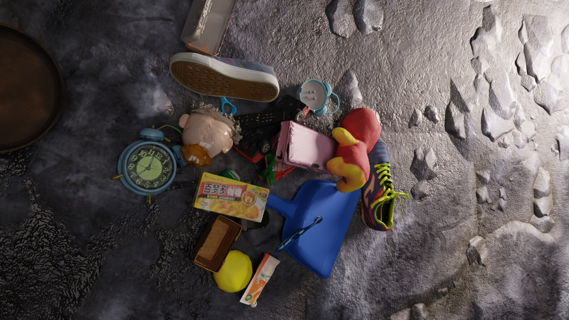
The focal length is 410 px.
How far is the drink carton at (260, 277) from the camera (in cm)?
94.1
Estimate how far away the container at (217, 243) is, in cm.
88.6
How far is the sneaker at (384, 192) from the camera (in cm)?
105.1
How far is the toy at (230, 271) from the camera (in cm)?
91.6
